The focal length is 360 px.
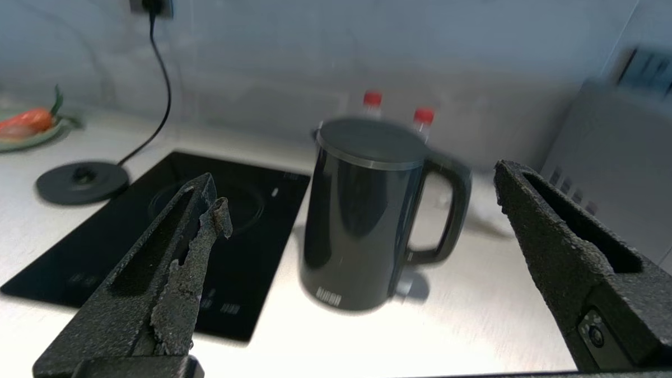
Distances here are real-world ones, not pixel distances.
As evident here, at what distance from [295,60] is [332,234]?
44.7 centimetres

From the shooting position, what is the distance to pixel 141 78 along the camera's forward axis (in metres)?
0.794

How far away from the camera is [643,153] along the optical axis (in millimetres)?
499

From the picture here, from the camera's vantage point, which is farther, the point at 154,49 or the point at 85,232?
the point at 154,49

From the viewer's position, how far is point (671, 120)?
18.33 inches

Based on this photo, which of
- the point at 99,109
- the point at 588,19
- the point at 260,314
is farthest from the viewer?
the point at 99,109

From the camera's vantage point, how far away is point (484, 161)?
0.803 metres

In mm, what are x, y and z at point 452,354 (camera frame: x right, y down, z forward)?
(142, 202, 445)

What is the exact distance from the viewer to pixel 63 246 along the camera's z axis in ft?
1.626

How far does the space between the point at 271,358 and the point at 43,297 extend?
0.279 m

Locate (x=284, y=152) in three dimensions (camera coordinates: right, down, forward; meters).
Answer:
(-0.119, -0.083, 0.826)

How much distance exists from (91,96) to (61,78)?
2.73 inches

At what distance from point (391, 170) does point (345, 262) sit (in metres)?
0.132

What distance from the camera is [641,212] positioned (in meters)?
0.483

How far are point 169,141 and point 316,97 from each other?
1.141 feet

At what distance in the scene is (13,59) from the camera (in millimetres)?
804

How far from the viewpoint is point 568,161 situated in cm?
65.0

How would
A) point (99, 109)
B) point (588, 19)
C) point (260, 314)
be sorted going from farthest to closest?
point (99, 109) → point (588, 19) → point (260, 314)

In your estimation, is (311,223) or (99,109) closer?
(311,223)

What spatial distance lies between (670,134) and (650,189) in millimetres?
73

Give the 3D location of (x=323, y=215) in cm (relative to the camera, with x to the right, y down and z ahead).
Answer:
(-1.5, 3.2, 43.0)

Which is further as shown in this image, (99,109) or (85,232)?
(99,109)

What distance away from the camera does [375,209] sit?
40.3 cm
